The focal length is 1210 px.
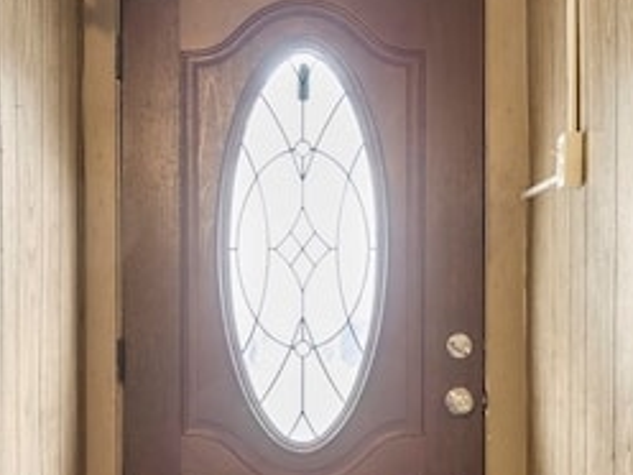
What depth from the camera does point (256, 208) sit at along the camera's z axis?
10.7 feet

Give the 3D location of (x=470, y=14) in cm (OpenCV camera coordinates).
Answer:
(41, -59, 328)

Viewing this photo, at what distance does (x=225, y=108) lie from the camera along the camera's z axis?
10.7 ft

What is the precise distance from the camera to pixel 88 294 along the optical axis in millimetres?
3235

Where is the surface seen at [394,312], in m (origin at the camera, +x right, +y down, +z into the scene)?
(0.21, 0.20, 3.24)

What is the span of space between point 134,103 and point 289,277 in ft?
2.04

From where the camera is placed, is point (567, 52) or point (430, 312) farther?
point (430, 312)

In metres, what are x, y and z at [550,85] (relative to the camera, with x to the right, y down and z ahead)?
(0.56, -0.36, 2.95)

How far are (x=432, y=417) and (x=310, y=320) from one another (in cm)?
42

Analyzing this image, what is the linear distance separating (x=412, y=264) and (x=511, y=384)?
1.36ft

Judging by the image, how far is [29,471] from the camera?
2.66 meters

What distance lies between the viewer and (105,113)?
10.7ft

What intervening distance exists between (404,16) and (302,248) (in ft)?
2.22

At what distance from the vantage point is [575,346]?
264cm

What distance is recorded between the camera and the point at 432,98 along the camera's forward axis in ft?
10.7

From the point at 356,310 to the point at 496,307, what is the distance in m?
0.37

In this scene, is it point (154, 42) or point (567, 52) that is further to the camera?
point (154, 42)

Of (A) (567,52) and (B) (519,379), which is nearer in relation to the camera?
(A) (567,52)

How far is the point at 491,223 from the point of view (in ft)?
10.7

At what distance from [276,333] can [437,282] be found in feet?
1.48

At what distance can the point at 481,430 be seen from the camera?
10.6ft
